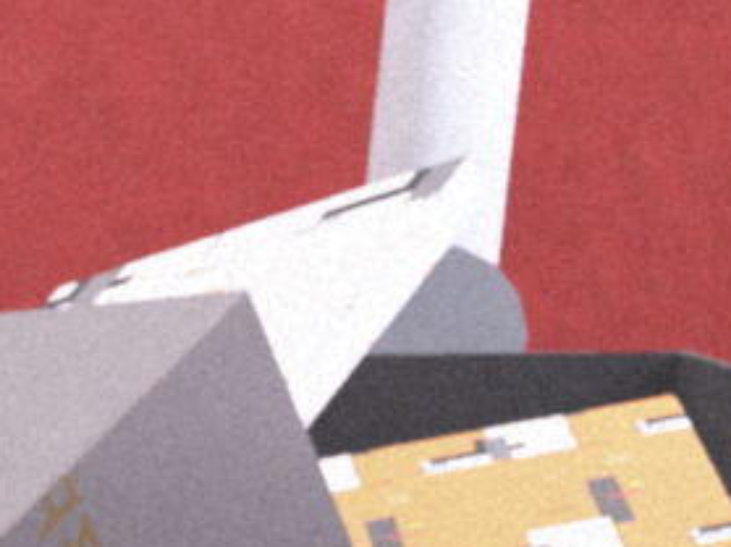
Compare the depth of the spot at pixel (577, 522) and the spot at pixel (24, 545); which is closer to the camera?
Pretty sure it's the spot at pixel (24, 545).
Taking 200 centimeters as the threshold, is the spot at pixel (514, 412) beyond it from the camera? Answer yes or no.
No
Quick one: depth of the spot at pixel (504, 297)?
Around 141.2 centimeters.
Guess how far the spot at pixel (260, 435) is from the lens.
Approximately 78.1 centimeters.
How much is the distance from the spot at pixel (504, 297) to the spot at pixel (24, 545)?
It's about 71.1 centimeters.
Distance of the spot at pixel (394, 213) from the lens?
Its depth is about 107.3 centimeters.
